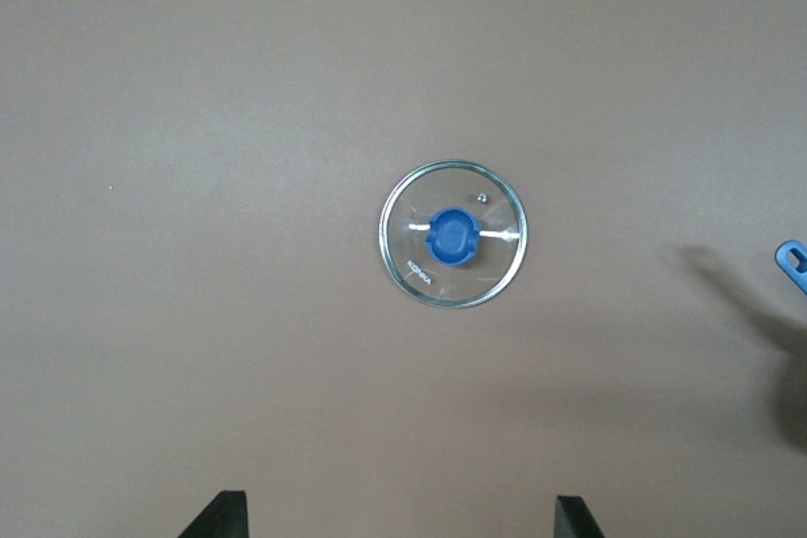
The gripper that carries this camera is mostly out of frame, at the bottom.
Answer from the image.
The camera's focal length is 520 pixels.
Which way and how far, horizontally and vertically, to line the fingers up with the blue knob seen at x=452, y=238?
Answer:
right by 0.03m, then up by 0.12m
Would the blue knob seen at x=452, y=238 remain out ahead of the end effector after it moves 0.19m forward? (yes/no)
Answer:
yes
